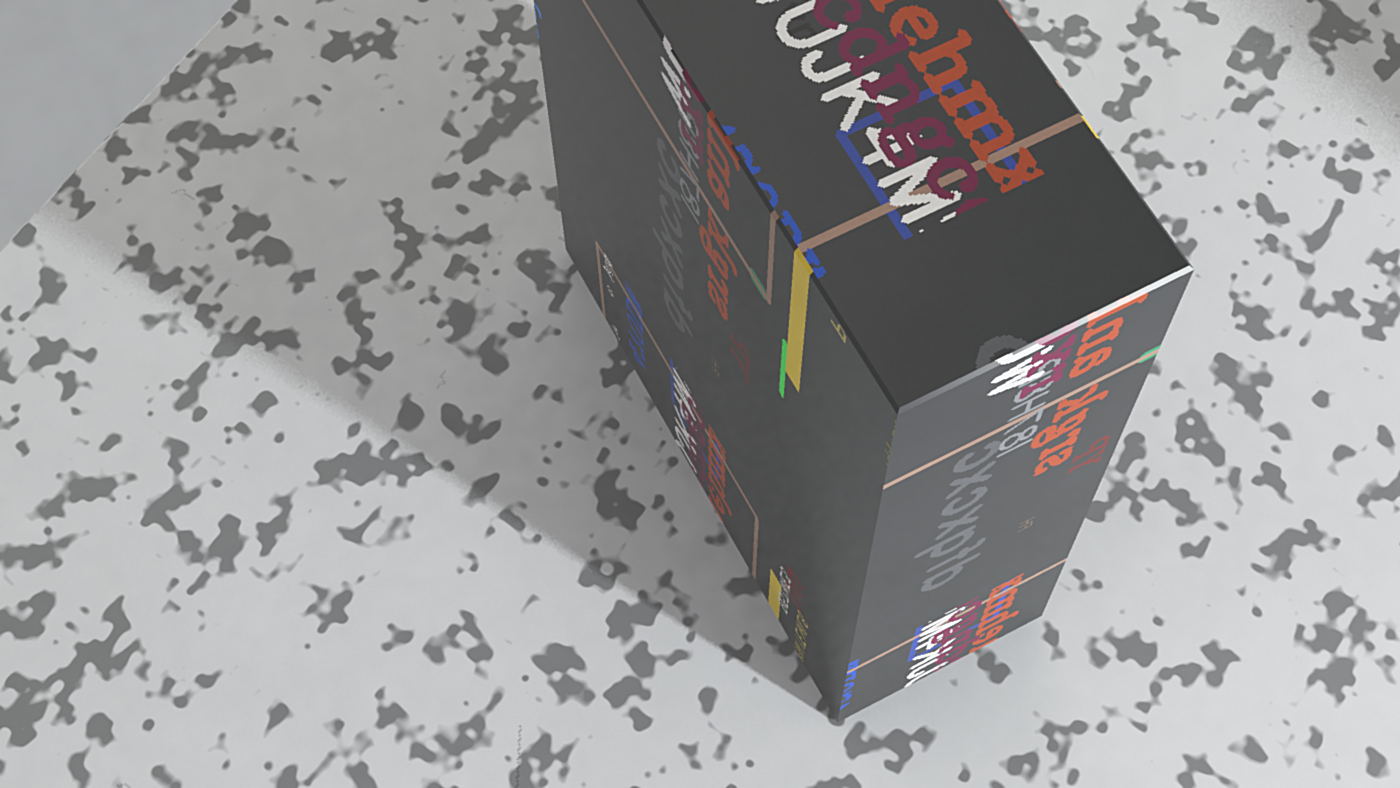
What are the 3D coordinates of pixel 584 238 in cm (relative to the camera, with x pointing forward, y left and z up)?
(56.4, 3.2, 4.3)

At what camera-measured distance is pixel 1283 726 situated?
1.759 ft

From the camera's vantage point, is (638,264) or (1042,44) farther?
(1042,44)

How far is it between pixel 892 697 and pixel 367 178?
221 millimetres

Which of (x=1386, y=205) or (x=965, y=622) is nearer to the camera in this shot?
(x=965, y=622)

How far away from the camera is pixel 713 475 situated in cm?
54.3

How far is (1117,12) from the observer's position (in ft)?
2.084

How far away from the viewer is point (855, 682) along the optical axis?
1.673 ft

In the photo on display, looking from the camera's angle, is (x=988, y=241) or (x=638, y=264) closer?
(x=988, y=241)

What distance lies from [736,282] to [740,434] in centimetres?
7.0

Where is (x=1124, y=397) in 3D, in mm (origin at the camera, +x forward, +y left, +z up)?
(421, -88, -1)

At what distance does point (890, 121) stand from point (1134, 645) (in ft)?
0.700

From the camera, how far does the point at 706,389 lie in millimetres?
503

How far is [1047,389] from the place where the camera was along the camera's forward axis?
39.2 centimetres

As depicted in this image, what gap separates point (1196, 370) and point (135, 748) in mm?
311

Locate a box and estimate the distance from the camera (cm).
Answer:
(863, 299), 37.2 cm

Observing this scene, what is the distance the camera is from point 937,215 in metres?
0.380

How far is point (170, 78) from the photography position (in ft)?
2.055
